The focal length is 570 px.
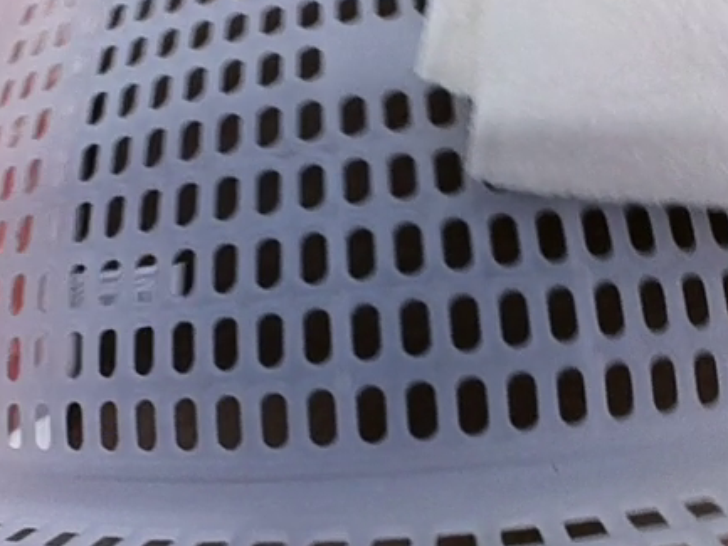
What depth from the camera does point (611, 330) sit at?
5.22 inches

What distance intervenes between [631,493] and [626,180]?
0.077 meters

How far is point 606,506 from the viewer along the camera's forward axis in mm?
120

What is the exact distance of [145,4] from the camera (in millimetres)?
167

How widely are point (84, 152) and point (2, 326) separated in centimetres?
6.1

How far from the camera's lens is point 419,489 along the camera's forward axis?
0.425 feet

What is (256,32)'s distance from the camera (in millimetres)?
154

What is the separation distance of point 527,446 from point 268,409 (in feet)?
0.212

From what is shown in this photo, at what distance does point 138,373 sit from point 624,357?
0.128 m

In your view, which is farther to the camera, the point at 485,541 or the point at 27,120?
the point at 27,120

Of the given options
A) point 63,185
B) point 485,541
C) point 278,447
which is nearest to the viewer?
point 485,541

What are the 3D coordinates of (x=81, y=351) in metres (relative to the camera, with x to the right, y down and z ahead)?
(-0.083, 0.022, 0.152)

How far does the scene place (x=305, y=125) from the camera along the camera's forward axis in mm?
149

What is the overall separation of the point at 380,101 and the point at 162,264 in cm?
7.4

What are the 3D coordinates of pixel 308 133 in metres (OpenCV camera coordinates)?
(-0.015, -0.037, 0.148)

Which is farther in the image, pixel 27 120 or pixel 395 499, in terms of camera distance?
pixel 27 120

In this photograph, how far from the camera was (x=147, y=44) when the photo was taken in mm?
162

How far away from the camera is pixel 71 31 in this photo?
6.63 inches

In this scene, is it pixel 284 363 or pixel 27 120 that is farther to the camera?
pixel 27 120

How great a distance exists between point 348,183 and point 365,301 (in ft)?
0.100

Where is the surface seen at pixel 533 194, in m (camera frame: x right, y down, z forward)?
(0.042, -0.020, 0.138)

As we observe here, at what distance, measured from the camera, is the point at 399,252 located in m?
0.146

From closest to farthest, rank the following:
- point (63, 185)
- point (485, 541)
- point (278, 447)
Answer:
1. point (485, 541)
2. point (278, 447)
3. point (63, 185)
